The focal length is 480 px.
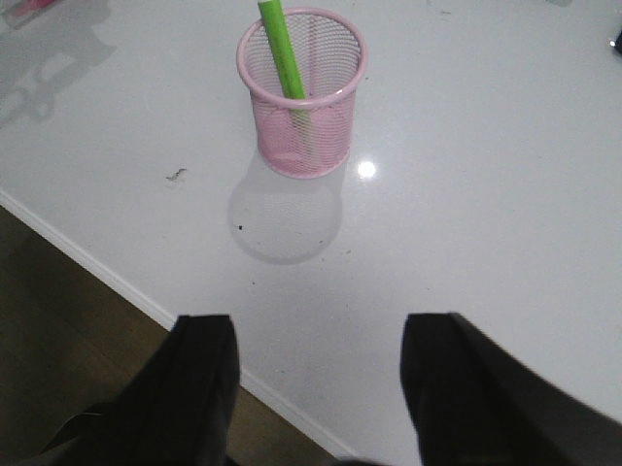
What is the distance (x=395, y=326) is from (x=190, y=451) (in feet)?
0.941

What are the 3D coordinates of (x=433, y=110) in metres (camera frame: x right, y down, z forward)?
(0.114, -0.101, 0.433)

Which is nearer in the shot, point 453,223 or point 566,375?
point 566,375

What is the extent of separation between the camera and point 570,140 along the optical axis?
0.417 metres

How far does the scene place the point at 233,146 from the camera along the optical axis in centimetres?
41.8

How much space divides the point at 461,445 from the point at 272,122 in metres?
0.289

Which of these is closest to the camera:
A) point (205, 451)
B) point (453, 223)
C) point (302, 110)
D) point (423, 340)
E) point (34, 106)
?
point (205, 451)

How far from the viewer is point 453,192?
39.5 cm

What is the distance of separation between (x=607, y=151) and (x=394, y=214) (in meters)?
0.195

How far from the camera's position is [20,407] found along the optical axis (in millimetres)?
997

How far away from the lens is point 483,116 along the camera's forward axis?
0.429 metres

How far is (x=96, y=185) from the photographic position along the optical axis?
0.401 metres

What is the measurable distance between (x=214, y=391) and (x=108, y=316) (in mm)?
1093

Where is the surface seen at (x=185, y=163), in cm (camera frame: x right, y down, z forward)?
(-10.5, -5.0, 41.0)

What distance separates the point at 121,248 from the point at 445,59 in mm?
338

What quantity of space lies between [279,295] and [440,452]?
0.276 m

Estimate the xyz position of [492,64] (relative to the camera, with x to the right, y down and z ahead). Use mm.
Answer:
(174, -149, 456)

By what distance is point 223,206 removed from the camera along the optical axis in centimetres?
39.1

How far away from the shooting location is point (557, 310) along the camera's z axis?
0.350m

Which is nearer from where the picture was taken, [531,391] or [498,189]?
[531,391]

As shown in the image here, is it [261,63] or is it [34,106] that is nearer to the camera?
[261,63]

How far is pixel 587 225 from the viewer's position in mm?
380

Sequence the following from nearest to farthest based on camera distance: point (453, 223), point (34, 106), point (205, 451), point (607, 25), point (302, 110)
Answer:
point (205, 451) < point (302, 110) < point (453, 223) < point (34, 106) < point (607, 25)
